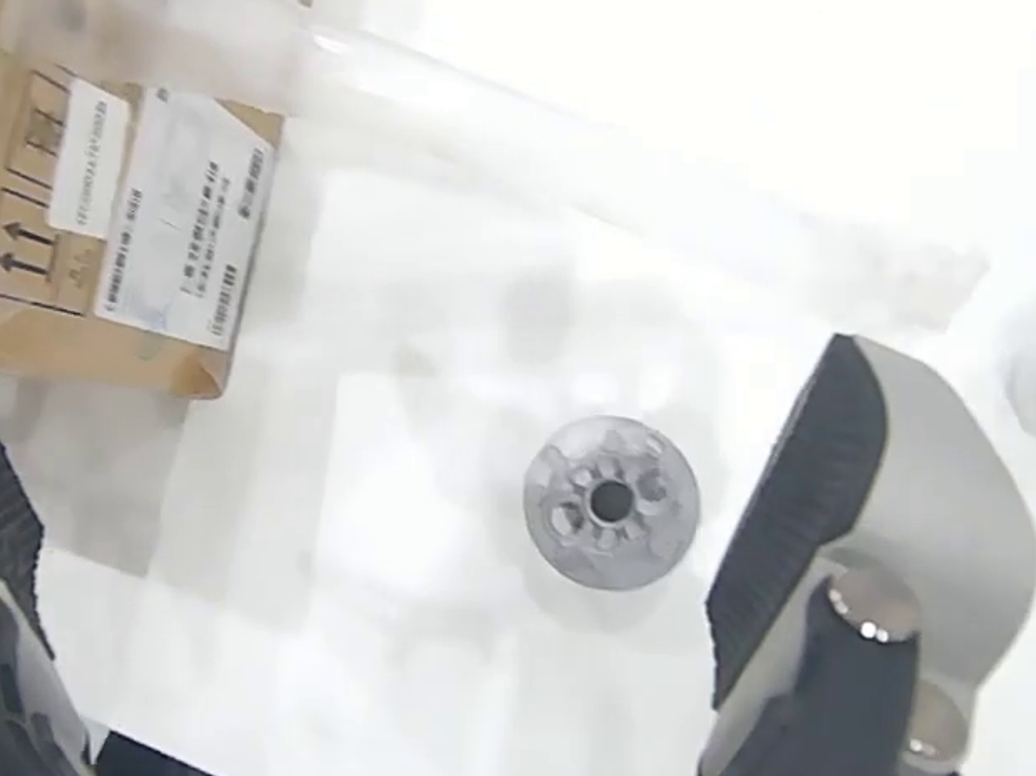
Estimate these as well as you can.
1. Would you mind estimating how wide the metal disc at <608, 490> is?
59 mm
